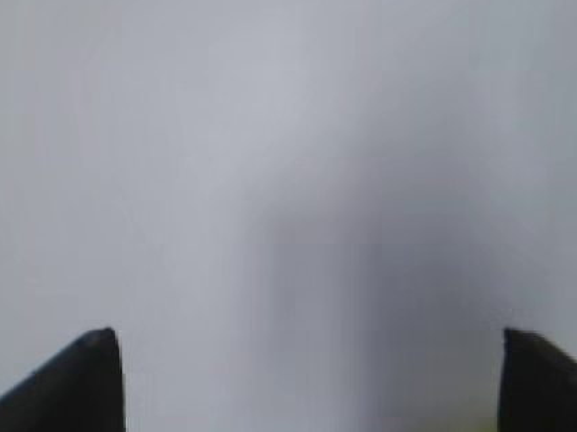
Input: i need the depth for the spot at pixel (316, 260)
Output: 34.2 centimetres
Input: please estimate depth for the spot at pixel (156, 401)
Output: 35.9 centimetres
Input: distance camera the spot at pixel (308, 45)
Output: 33.2 centimetres
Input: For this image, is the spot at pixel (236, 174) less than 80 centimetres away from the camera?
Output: yes
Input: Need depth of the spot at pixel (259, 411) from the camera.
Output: 35.2 centimetres
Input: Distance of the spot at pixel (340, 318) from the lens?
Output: 34.2 centimetres
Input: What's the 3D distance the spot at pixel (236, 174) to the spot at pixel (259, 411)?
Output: 12.5 centimetres
